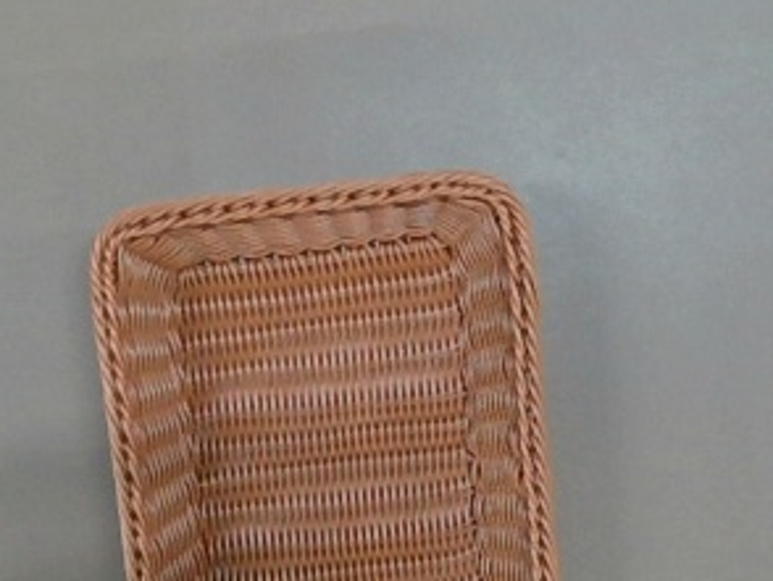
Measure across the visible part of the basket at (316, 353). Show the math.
Physical size ≈ 24.1 cm
Edges: (118, 507), (544, 458)
Size in the image = √((544 - 118)² + (507 - 458)²) = 429 px
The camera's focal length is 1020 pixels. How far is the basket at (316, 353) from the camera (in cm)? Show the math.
Depth = focal length × physical size / size in the image = 1020 × 24.1 / 429 = 57.3 cm
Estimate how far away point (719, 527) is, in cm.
63.3
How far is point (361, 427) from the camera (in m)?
0.63
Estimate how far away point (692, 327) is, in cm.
61.9
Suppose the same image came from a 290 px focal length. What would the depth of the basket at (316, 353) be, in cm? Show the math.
Depth = focal length × physical size / size in the image = 290 × 24.1 / 429 = 16.3 cm
